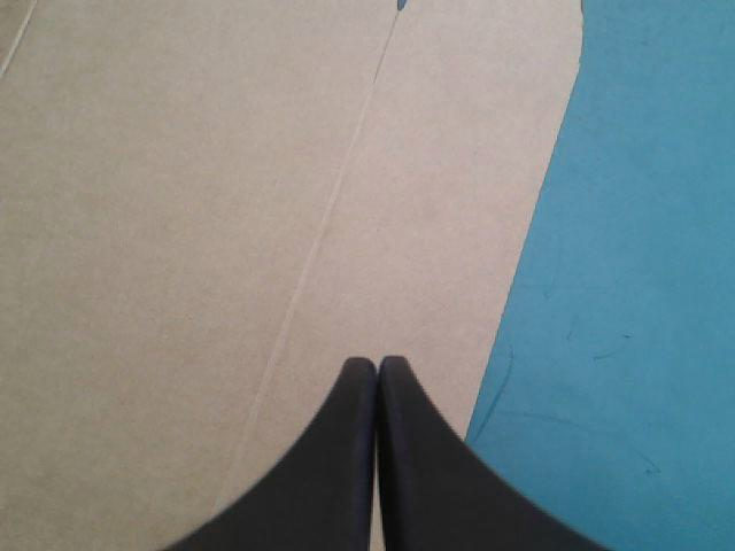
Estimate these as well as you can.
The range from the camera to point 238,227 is 11.3 in.
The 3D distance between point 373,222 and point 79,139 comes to 6.2 in.
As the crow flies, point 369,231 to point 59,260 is 6.1 in.
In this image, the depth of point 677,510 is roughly 10.5 in.
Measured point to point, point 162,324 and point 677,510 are 10.2 in apart.
